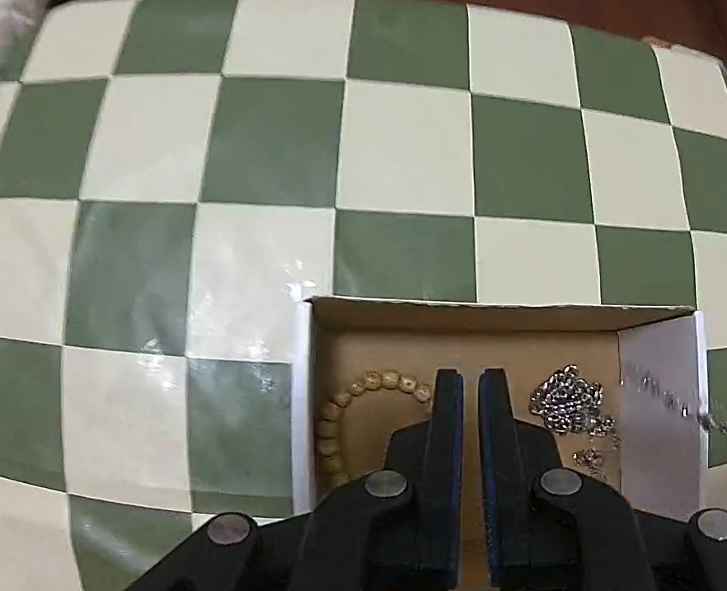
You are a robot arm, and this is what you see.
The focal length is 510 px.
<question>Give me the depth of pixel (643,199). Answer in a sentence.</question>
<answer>Measured from the camera, pixel (643,199) is 11.1 in away.</answer>
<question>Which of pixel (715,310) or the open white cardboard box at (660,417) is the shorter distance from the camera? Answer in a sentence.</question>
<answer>Pixel (715,310) and the open white cardboard box at (660,417) differ in depth, and the closer of them is the open white cardboard box at (660,417).</answer>
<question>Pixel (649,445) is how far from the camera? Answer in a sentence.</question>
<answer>The range from the camera to pixel (649,445) is 9.0 in.</answer>
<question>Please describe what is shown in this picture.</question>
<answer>A black two-jawed gripper is positioned over an open box containing a ring of tan beads and a silver-coloured metal chain, on a surface with a green and cream checkered covering.</answer>
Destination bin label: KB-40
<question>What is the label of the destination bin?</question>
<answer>The destination bin label is KB-40.</answer>
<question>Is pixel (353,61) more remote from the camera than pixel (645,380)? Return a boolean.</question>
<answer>True</answer>
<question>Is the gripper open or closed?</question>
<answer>The gripper is nearly closed, with a narrow gap remaining between its jaws.</answer>
